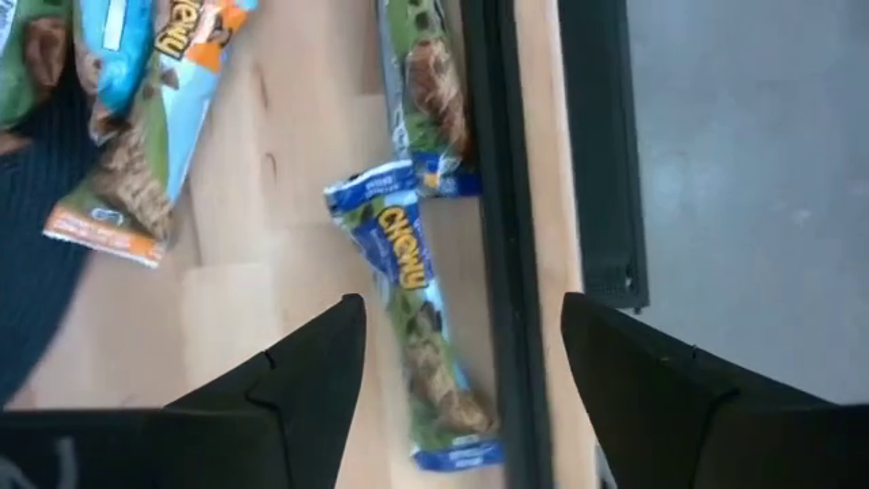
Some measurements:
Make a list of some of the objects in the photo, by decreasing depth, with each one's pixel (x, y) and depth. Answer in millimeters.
- dark blue fabric: [40, 275]; 194 mm
- black metal rail: [490, 33]; 176 mm

